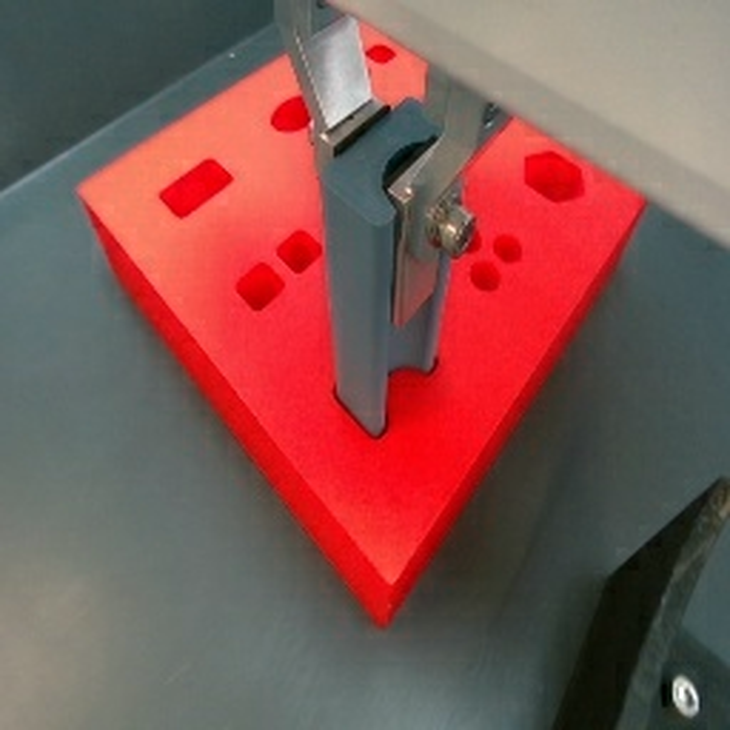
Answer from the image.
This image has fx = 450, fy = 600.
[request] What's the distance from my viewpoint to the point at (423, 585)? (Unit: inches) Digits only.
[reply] 7.7
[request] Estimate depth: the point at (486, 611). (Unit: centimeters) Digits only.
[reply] 19.0
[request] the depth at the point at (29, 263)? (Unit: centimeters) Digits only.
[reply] 28.2
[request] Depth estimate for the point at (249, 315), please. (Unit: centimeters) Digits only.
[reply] 19.8
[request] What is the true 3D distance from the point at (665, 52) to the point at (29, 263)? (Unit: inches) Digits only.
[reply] 13.2
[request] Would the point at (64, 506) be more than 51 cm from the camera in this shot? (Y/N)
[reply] N.
